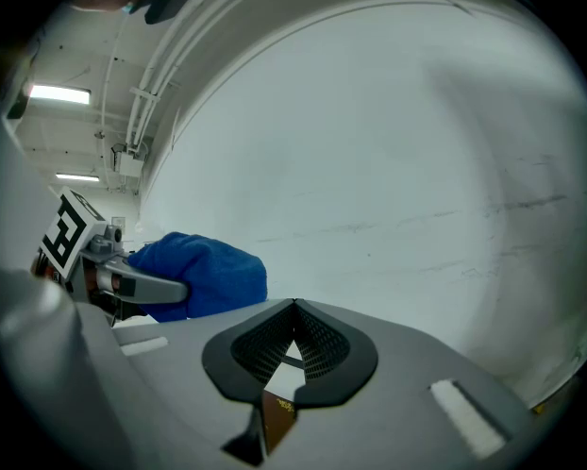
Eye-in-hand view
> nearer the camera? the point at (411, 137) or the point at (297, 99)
The point at (411, 137)
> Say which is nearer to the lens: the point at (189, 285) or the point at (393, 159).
The point at (189, 285)
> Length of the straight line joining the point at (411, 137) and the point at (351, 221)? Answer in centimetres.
About 24.9 centimetres
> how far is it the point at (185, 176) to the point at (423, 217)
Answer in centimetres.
About 122.6 centimetres
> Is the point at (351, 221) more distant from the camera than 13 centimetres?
Yes
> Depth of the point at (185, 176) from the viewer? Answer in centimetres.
About 80.9 centimetres
